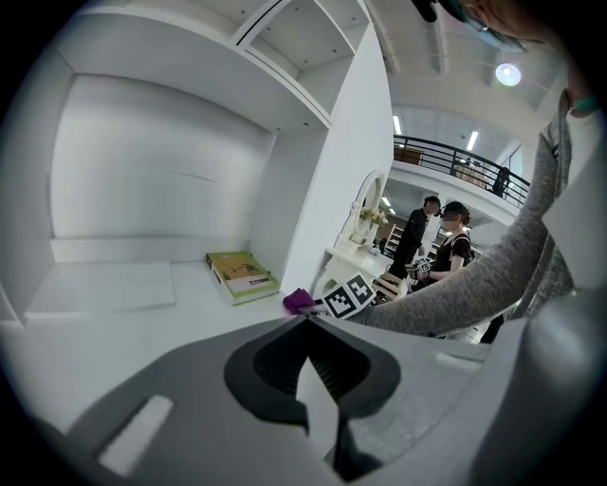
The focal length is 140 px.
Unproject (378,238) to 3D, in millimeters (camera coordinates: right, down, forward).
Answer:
(2921, -244, 5398)

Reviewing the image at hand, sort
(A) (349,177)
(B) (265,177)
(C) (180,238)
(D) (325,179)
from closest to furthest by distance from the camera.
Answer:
(C) (180,238)
(B) (265,177)
(D) (325,179)
(A) (349,177)

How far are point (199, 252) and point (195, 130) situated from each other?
38.4 cm

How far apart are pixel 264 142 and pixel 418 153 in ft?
14.222

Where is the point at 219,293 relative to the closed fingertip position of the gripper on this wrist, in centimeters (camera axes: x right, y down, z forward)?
(-24.4, 8.0, 23.3)

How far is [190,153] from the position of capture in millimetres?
301

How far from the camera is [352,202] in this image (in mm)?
1165

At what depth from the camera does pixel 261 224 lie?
50.4cm

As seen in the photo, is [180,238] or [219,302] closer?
[219,302]

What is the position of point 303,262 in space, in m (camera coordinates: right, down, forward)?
(-0.017, 0.123, 0.984)

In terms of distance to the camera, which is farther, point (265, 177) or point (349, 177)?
point (349, 177)

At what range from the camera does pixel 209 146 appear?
0.331 m

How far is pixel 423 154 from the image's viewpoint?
2.688 meters

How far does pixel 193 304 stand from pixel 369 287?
1.335ft

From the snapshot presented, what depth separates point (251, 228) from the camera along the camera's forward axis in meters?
0.547

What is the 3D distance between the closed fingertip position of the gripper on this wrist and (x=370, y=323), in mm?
203

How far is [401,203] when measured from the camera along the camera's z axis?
4198 millimetres

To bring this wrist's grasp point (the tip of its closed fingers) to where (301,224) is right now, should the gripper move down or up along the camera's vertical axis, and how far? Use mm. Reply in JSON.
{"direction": "up", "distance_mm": 112}

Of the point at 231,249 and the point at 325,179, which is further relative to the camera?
the point at 325,179

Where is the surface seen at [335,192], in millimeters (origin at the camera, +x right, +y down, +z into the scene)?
(192, -351, 910)

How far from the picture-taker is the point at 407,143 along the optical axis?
2.894 m

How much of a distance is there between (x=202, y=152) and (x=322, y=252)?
979 millimetres

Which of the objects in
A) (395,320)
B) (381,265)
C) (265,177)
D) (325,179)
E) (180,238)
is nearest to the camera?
(395,320)

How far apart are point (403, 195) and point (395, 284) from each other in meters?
3.974

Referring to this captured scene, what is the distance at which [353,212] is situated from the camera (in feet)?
3.974

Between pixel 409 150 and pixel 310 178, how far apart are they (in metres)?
4.396

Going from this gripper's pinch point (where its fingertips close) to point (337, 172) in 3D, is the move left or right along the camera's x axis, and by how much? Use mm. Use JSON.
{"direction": "right", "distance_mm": 184}
